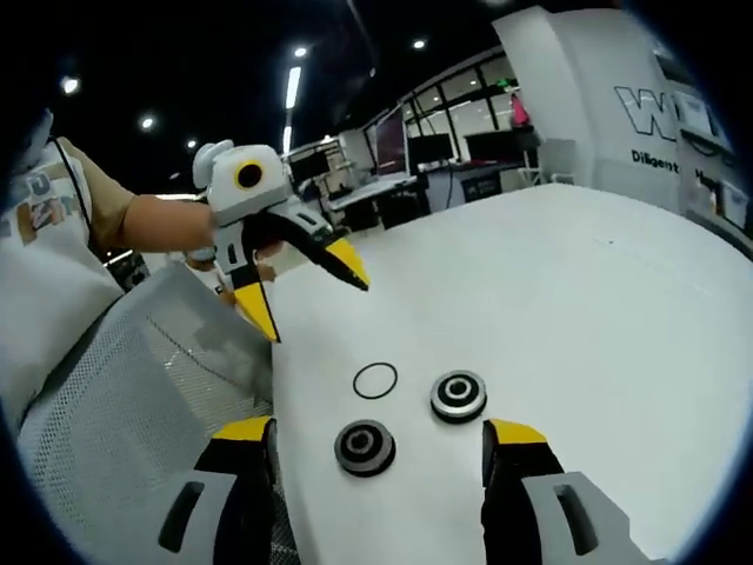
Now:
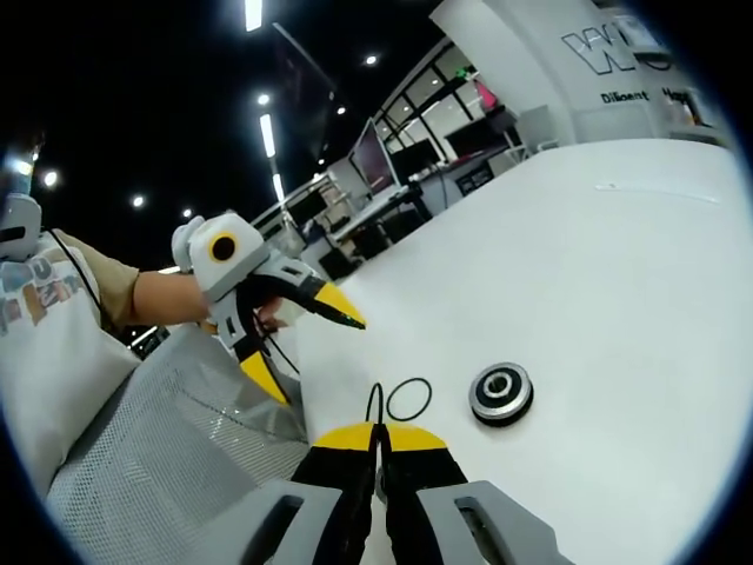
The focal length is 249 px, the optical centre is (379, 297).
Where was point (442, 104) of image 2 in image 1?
[473, 105]
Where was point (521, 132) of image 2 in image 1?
[541, 157]
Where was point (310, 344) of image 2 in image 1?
[287, 305]
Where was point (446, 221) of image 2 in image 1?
[447, 220]
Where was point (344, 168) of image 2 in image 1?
[356, 138]
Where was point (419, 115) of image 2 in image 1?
[446, 109]
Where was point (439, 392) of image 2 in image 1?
[404, 381]
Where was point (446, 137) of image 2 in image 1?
[466, 137]
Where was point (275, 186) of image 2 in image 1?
[284, 138]
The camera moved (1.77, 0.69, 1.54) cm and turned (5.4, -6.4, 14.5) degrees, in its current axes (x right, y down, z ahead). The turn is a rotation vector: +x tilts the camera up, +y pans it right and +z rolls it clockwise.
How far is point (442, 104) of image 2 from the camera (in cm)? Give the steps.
Same point in image 1: (473, 105)
Lens distortion: too large to triangulate
Estimated depth: about 259.2 cm
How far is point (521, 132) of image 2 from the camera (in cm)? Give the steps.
Same point in image 1: (541, 157)
Lens distortion: too large to triangulate
Estimated depth: about 162.1 cm
